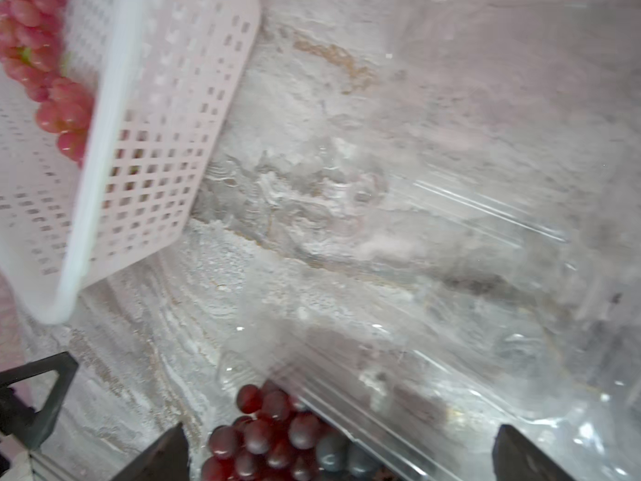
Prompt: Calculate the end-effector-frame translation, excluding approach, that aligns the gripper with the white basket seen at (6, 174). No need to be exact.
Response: 29 cm left and 3 cm up should do it.

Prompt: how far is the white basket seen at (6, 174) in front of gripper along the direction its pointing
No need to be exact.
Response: The white basket seen at (6, 174): 21 cm.

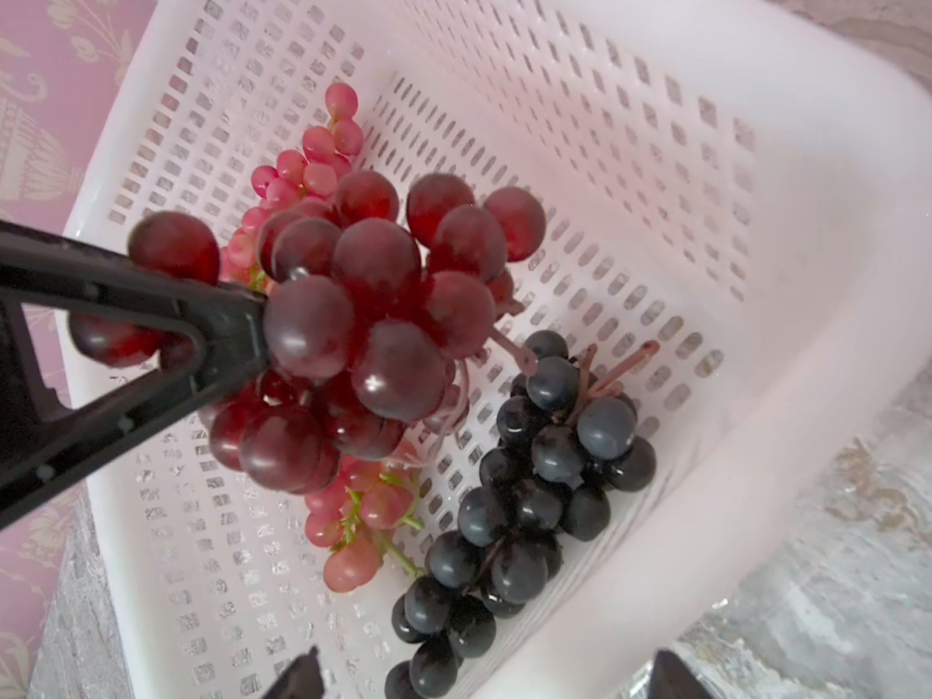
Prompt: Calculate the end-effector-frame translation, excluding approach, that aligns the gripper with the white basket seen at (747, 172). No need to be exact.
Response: 6 cm right and 7 cm up should do it.

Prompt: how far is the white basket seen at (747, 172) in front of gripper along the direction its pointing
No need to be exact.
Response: The white basket seen at (747, 172): 7 cm.

